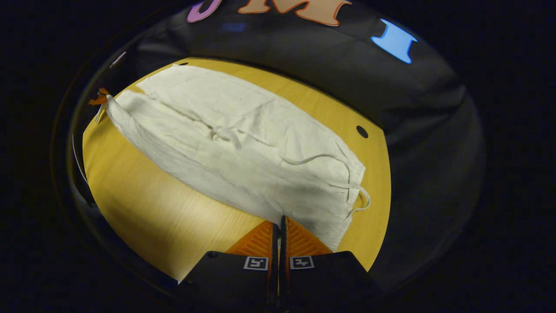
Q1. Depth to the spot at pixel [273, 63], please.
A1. ~40.4cm

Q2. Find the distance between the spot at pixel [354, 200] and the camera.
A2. ~24.0cm

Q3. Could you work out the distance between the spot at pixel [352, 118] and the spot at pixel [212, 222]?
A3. ~52.8cm

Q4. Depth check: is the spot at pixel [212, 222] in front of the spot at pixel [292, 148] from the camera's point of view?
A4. yes

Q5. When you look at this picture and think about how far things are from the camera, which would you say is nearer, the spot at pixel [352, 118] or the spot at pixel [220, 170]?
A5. the spot at pixel [220, 170]

